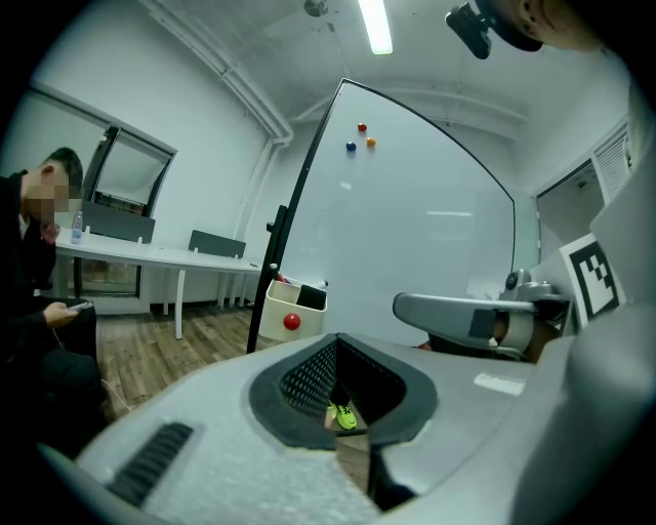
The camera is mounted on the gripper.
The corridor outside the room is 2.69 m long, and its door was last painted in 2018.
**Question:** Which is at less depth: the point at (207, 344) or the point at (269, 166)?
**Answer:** point at (207, 344)

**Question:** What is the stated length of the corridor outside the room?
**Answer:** 2.69 m

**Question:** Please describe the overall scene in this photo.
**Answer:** The photo shows a white-walled room with a wood-look floor, where a large whiteboard stands behind pale grey equipment in the foreground. On the left, a person in dark clothing is seated near a white table, holding a device in one hand. A lit ceiling light is visible overhead.

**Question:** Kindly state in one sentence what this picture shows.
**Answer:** The picture shows a wide-angle view of an indoor room with a whiteboard, a white table, a seated person in dark clothing and pale grey equipment in the foreground.

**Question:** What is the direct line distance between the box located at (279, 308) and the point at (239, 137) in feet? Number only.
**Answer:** 8.2

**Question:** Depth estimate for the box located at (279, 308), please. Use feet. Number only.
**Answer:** 0.9

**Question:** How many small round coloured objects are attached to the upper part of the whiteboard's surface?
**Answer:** There are three small round coloured objects on the upper part of the whiteboard.

